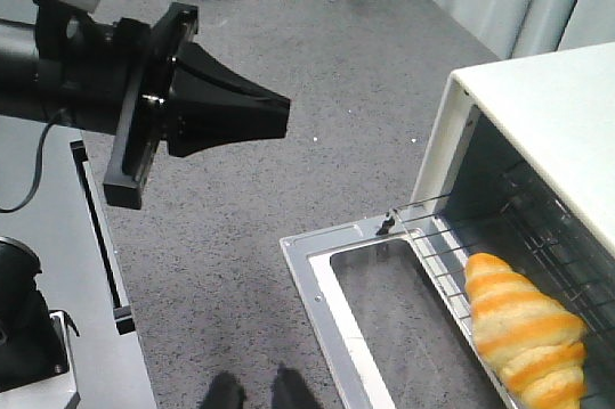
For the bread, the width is 2.7 inches.
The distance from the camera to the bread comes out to 16.1 inches.
